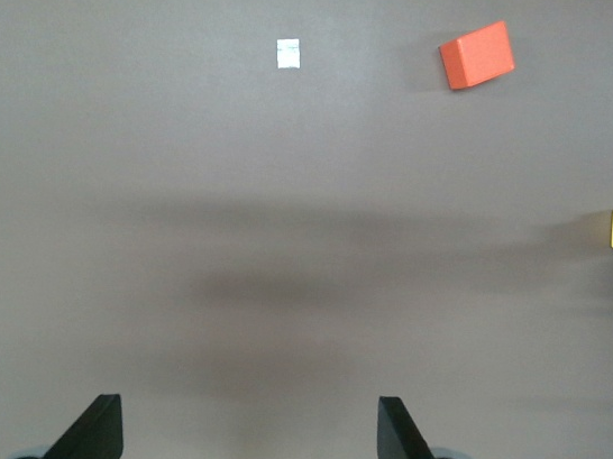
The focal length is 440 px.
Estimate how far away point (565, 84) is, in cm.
48.5
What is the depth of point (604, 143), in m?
0.502
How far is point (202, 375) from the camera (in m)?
0.579
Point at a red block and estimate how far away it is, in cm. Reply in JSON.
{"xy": [478, 56], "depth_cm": 43.9}
